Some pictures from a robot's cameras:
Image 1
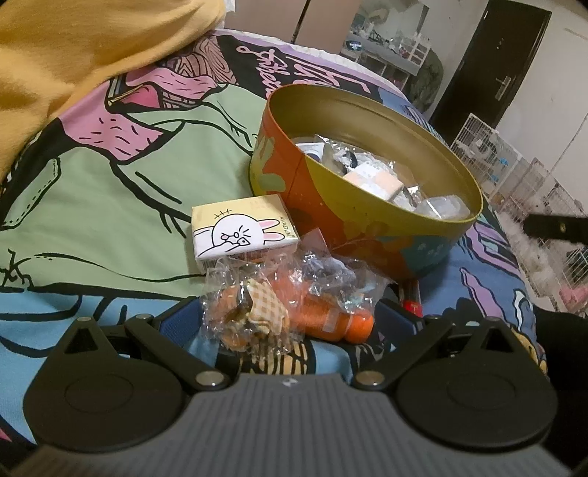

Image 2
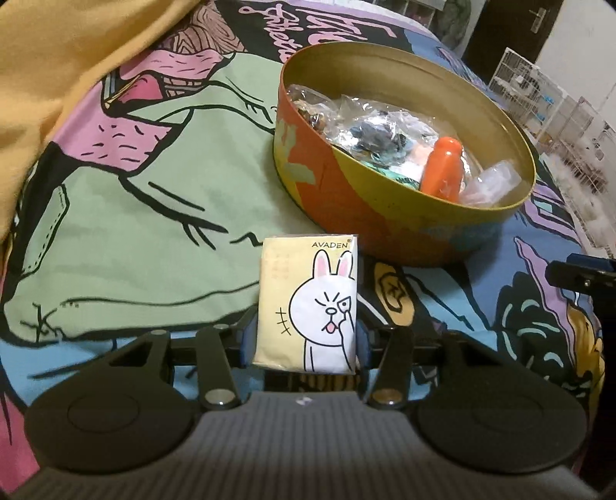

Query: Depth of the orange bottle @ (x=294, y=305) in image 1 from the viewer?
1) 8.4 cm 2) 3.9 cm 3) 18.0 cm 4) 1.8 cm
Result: 3
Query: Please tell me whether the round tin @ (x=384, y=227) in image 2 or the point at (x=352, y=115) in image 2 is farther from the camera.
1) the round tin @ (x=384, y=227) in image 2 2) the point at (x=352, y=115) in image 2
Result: 2
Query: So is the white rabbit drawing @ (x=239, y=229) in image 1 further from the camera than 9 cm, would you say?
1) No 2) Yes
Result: 2
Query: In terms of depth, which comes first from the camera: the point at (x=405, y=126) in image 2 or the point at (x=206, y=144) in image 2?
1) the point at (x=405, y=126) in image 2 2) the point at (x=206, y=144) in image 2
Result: 2
